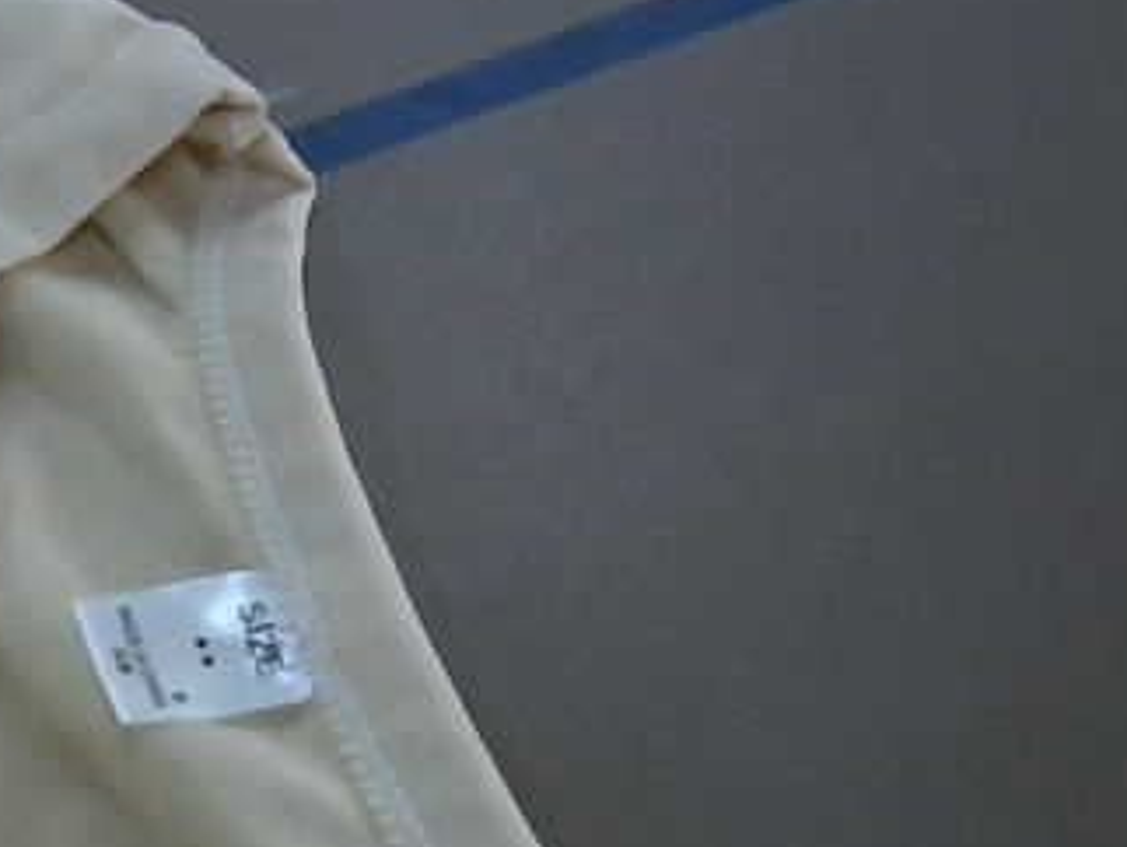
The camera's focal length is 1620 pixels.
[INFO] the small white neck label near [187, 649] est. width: 0.025m
